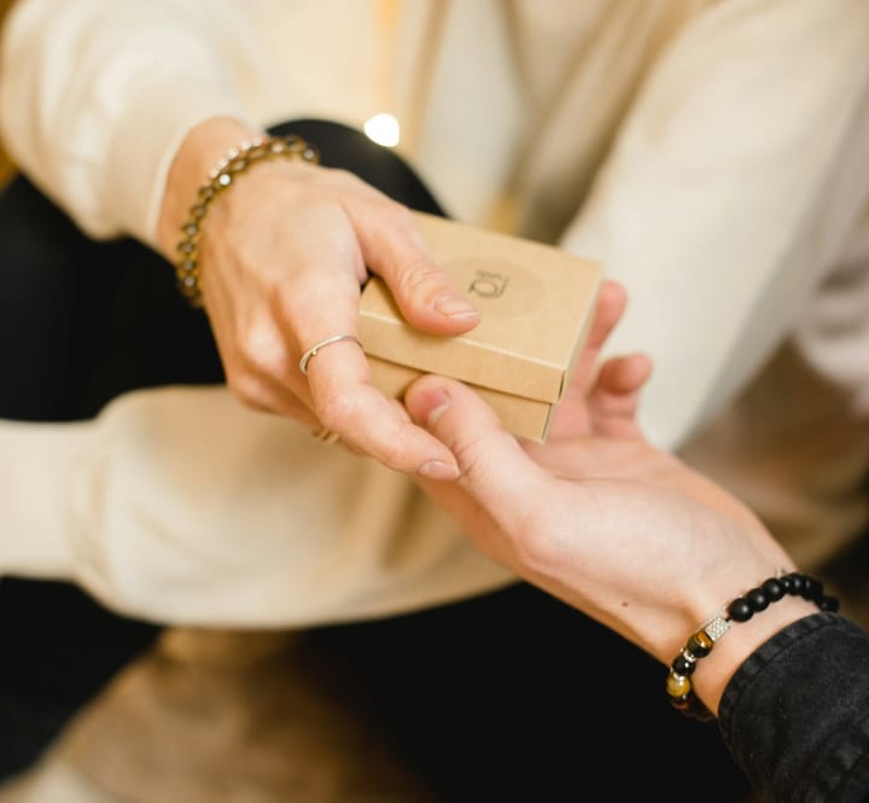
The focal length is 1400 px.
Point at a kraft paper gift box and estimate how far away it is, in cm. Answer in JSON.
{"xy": [507, 326], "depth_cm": 45.9}
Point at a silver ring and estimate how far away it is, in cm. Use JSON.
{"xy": [324, 345], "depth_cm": 44.4}
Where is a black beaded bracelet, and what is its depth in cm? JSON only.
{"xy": [724, 623], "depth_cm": 46.8}
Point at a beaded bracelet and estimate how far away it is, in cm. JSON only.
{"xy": [219, 186], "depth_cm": 51.8}
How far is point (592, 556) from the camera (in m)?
0.461
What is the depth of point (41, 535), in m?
0.578
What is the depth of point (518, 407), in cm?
46.3
